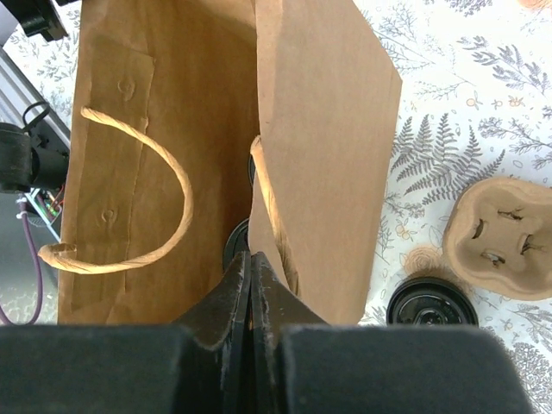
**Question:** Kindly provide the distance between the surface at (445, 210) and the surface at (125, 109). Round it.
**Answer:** Approximately 0.36 metres.

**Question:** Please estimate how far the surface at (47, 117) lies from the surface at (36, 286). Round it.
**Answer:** Approximately 0.28 metres.

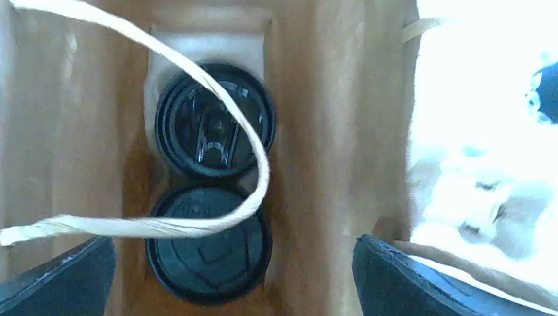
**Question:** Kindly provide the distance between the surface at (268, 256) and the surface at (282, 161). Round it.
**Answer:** Approximately 0.07 metres.

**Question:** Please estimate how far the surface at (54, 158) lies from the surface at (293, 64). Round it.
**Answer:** Approximately 0.18 metres.

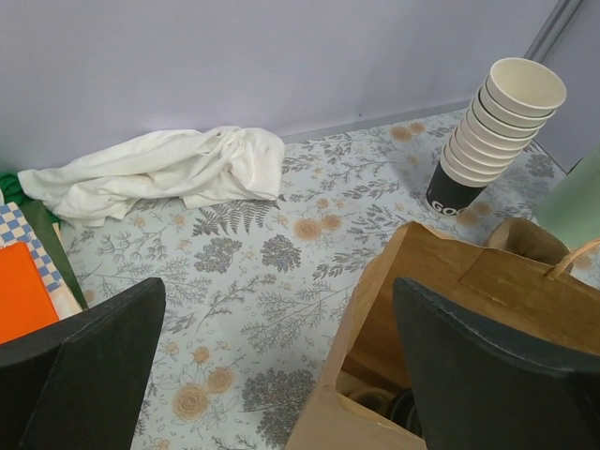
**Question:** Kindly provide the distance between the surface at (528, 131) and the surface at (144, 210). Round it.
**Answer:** Approximately 0.53 metres.

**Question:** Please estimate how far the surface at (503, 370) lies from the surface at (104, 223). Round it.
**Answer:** Approximately 0.60 metres.

